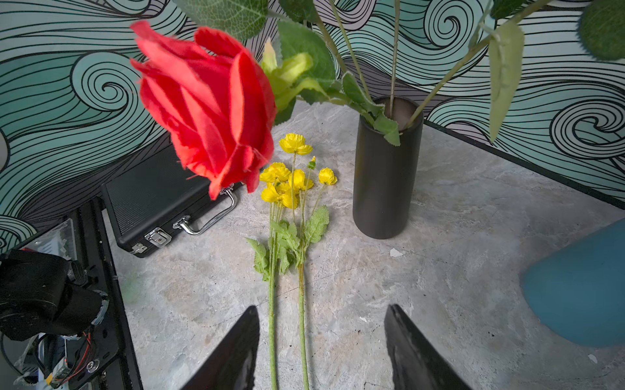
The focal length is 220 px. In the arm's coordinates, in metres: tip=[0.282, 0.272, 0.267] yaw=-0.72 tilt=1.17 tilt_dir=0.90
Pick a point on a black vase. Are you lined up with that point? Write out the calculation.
Black vase: at (385, 169)
Spot straight below the gripper: (340, 367)
Error right in the picture ≈ 0.072 m
Error up in the picture ≈ 0.177 m
Picture right, in the arm's axes = (cos(yaw), sin(yaw)) = (cos(-0.72), sin(-0.72)) = (0.752, -0.659)
Picture up, in the arm's axes = (-sin(yaw), cos(yaw)) = (0.659, 0.752)
Move = error right × picture right + error up × picture up = 0.072 × (0.752, -0.659) + 0.177 × (0.659, 0.752) = (0.171, 0.086) m
Goal = tip + move = (0.282, 0.272) + (0.171, 0.086) = (0.453, 0.358) m
Distance to move = √(0.171² + 0.086²) = 0.191 m
Lined up (within 0.02 m)? 0.191 ≥ 0.02, so no
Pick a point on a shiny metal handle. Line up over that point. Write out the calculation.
Shiny metal handle: at (181, 224)
Spot straight below the gripper: (340, 367)
Error right in the picture ≈ -0.303 m
Error up in the picture ≈ 0.209 m
Picture right, in the arm's axes = (cos(yaw), sin(yaw)) = (cos(-0.72), sin(-0.72)) = (0.752, -0.659)
Picture up, in the arm's axes = (-sin(yaw), cos(yaw)) = (0.659, 0.752)
Move = error right × picture right + error up × picture up = -0.303 × (0.752, -0.659) + 0.209 × (0.659, 0.752) = (-0.090, 0.357) m
Goal = tip + move = (0.282, 0.272) + (-0.090, 0.357) = (0.192, 0.629) m
Distance to move = √((-0.090)² + 0.357²) = 0.368 m
Already lined up (within 0.02 m)? 0.368 ≥ 0.02, so no
